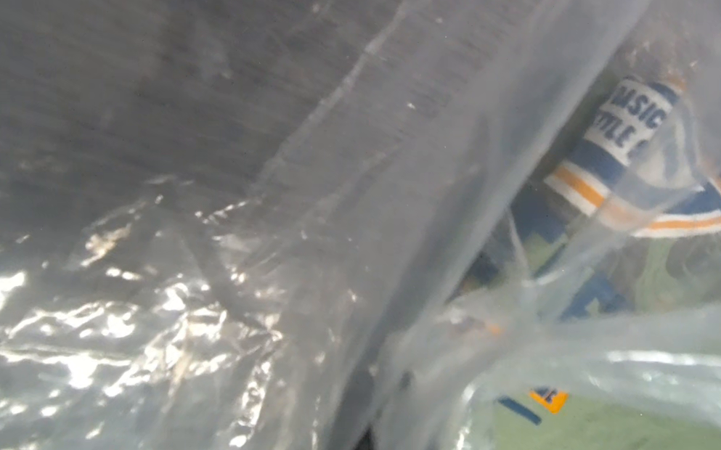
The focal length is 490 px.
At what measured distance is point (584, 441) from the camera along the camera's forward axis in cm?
23.2

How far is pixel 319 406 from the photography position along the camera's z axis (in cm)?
15.1

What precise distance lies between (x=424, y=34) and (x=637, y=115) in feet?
0.283

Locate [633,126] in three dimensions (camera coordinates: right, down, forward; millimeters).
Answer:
(91, -31, 159)

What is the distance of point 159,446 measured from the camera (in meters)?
0.133

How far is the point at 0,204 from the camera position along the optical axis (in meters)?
0.093

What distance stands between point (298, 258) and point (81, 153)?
57 mm

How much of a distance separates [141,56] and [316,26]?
3.7cm

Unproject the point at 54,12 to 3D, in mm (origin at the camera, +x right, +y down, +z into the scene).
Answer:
(-55, -36, 83)

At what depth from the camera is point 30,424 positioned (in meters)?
0.114

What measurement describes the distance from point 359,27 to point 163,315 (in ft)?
0.257

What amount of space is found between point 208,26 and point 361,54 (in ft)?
0.118

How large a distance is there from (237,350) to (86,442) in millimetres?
37

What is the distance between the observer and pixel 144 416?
0.128 metres

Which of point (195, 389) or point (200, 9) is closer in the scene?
point (200, 9)

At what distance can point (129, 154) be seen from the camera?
100 mm

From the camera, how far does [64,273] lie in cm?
10.4

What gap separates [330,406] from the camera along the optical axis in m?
0.152

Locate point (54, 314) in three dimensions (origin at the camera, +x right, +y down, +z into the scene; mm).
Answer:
(-64, 17, 107)
